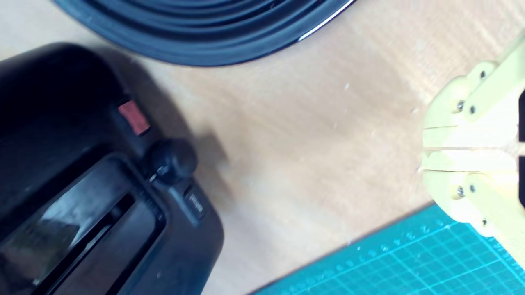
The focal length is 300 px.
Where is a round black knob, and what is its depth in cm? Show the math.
Pixel: (171, 160)
Edge pixels: (151, 167), (195, 153)
Span in the image = √((195 - 151)² + (167 - 153)²) = 46 px
Physical span ≈ 3.8 cm
Depth = focal length × physical span / span in the image = 300 × 3.8 / 46 = 24.8 cm
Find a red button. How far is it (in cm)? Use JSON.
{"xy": [133, 119], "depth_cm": 24.3}
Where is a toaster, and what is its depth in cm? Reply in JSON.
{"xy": [62, 122], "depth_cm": 20.1}
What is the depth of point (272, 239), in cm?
35.5
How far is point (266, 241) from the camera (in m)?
0.36
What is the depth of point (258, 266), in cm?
38.9
